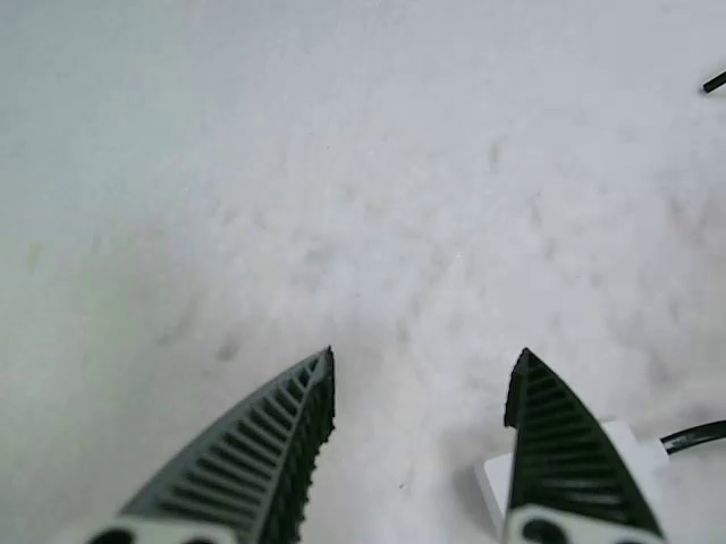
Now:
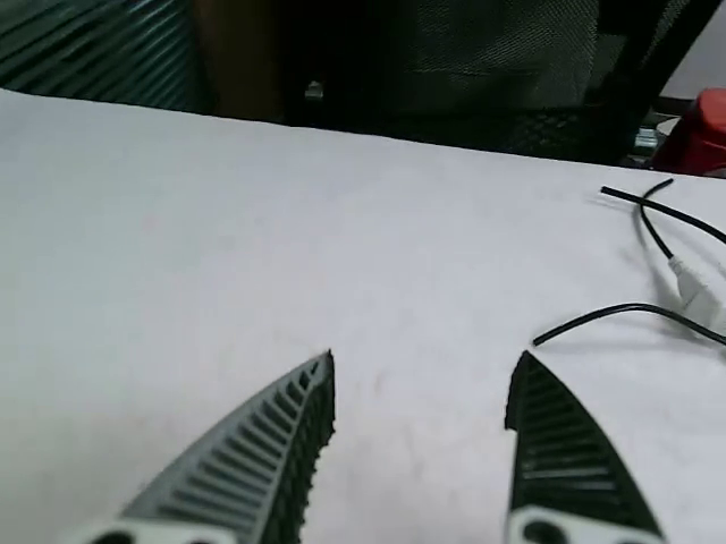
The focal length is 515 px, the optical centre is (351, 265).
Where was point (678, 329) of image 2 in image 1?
out of view
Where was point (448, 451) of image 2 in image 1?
[606, 229]
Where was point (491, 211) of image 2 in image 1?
out of view
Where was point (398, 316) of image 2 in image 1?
[536, 66]
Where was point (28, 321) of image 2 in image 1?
[94, 106]
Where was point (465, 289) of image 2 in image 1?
[631, 21]
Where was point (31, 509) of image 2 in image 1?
[134, 302]
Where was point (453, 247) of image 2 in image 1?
out of view
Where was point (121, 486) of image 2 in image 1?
[224, 276]
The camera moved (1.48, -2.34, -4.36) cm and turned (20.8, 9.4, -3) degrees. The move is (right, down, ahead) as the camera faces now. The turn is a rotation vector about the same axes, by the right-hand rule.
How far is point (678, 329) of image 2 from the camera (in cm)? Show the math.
Same point in image 1: out of view, so can't triangulate
Estimated depth ~ 27.8 cm
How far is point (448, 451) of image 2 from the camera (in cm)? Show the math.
Same point in image 1: (606, 229)
Lens distortion: small
Corrected for the turn = (606, 229) rotated by (-20.8, -9.4, 3) degrees = (513, 428)
Parallax in x = 513 - 448 = 65 px
Pixels from centre = 513 - 351 = 162 px
Depth = (focal length * move right - pixels from centre * move ahead) / parallax = (515 * 1.48 - 162 * (-4.36)) / 65 = (762.2 - (-706.32)) / 65 = 1468.52 / 65 = 22.6 cm
